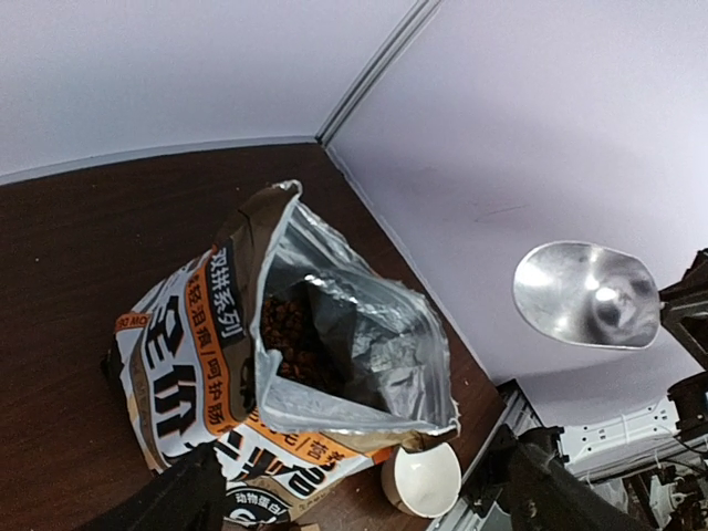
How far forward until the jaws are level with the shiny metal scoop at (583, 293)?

Approximately 10.4 centimeters

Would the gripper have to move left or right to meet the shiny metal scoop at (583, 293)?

Right

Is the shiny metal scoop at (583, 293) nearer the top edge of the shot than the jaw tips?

Yes

